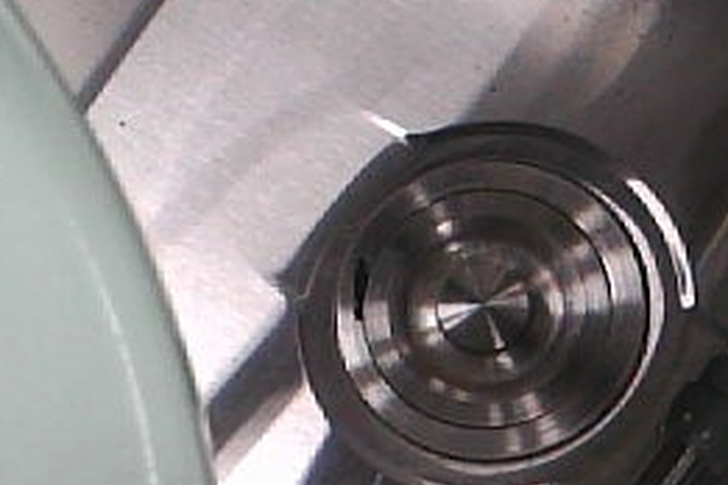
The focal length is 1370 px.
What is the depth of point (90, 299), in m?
0.136
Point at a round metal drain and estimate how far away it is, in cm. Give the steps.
Location: (483, 316)
Edge pixels: (349, 437), (613, 172)
Apparent size = √((613 - 349)² + (437 - 172)²) = 374 px
Real size ≈ 13.1 cm
Depth = focal length · real size / apparent size = 1370 · 13.1 / 374 = 48.0 cm
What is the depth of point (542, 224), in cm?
48.8
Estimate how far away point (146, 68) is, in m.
0.545
